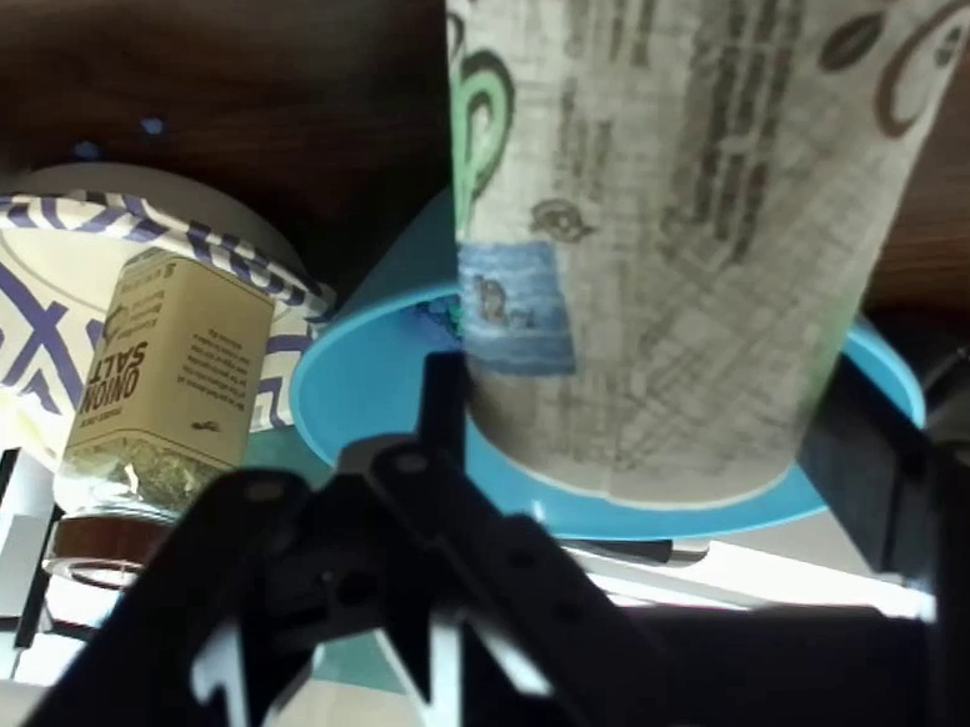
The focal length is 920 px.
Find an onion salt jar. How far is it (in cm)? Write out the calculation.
Location: (173, 366)
Edges: (79, 403), (243, 454)
Apparent size = √((243 − 79)² + (454 − 403)²) = 172 px
Physical size ≈ 5.2 cm
Depth = focal length × physical size / apparent size = 920 × 5.2 / 172 = 27.8 cm
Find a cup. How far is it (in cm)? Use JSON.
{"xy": [666, 204], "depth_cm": 11.1}
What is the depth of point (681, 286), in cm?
11.8
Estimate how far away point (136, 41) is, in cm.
24.1
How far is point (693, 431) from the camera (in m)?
0.135
